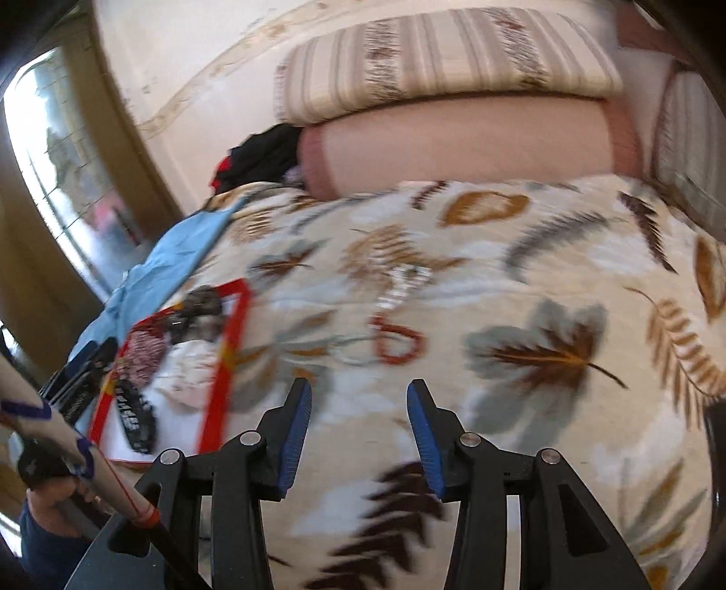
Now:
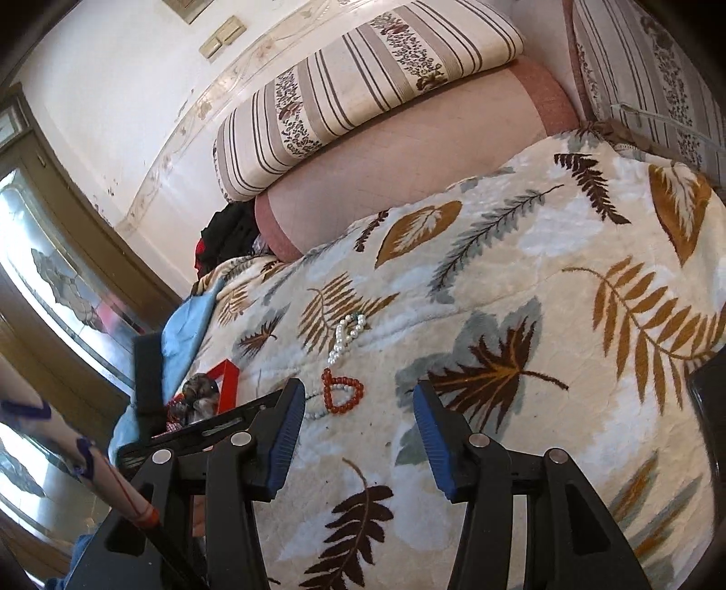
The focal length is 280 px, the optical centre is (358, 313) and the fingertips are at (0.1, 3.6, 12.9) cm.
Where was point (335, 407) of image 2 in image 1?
[386, 357]
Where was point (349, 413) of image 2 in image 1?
[404, 366]
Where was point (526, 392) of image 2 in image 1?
[593, 383]
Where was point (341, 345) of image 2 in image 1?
[400, 291]
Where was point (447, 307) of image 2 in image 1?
[520, 286]
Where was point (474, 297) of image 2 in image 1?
[547, 284]
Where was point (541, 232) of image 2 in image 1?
[607, 251]
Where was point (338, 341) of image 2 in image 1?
[395, 286]
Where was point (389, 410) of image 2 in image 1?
[455, 372]
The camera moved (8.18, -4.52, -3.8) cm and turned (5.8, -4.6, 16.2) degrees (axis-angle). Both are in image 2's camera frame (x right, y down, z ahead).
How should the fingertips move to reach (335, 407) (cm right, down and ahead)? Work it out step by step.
Same point in image 1: (386, 357)
Lens distortion: small
Without the rotation = (386, 357) rotated by (-5.8, 4.6, -16.2) degrees = (425, 374)
Disparity in x = 425 - 335 = 90 px
Pixels from centre = 425 - 358 = 67 px
Depth = (focal length × move right - pixels from centre × move ahead) / disparity = (280 × 8.18 - 67 × (-3.8)) / 90 = (2290.4 - (-254.6)) / 90 = 2545 / 90 = 28.3 cm
Right of the camera ≈ -2.4 cm
Down from the camera ≈ 10.0 cm
Offset = (right, down, depth) - fingertips = (-2.4, 10.0, 28.3) - (0.1, 3.6, 12.9) = (-2.5, 6.4, 15.4) cm
Between the fingers? no
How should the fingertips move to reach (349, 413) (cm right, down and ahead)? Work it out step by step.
Same point in image 1: (404, 366)
Lens distortion: small
Without the rotation = (404, 366) rotated by (-5.8, 4.6, -16.2) degrees = (446, 378)
Disparity in x = 446 - 349 = 97 px
Pixels from centre = 446 - 358 = 88 px
Depth = (focal length × move right - pixels from centre × move ahead) / disparity = (280 × 8.18 - 88 × (-3.8)) / 97 = (2290.4 - (-334.4)) / 97 = 2624.8 / 97 = 27.1 cm
Right of the camera ≈ -0.9 cm
Down from the camera ≈ 10.1 cm
Offset = (right, down, depth) - fingertips = (-0.9, 10.1, 27.1) - (0.1, 3.6, 12.9) = (-1.0, 6.5, 14.2) cm
Between the fingers? no
